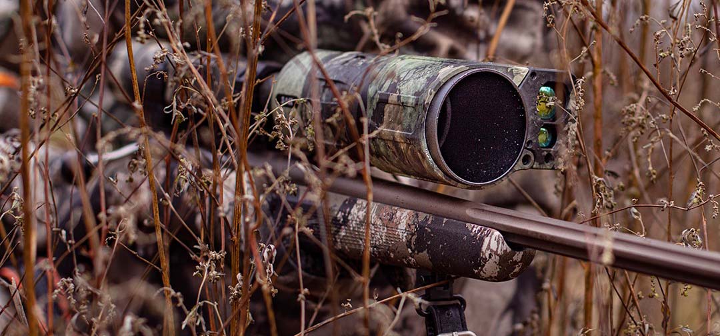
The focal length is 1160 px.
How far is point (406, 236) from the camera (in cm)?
57.7
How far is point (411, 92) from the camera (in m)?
0.536
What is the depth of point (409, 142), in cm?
53.4
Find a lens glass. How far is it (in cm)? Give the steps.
Position in the image: (482, 127)
Edge pixels: (475, 182), (489, 71)
Size in the image = √((489 - 475)² + (182 - 71)²) = 112 px
Actual size ≈ 5.2 cm
Depth = focal length × actual size / size in the image = 1160 × 5.2 / 112 = 53.9 cm
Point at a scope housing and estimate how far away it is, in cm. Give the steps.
Position in the image: (431, 113)
Edge pixels: (273, 89), (563, 130)
Size in the image = √((563 - 273)² + (130 - 89)²) = 293 px
Actual size ≈ 13.8 cm
Depth = focal length × actual size / size in the image = 1160 × 13.8 / 293 = 54.6 cm
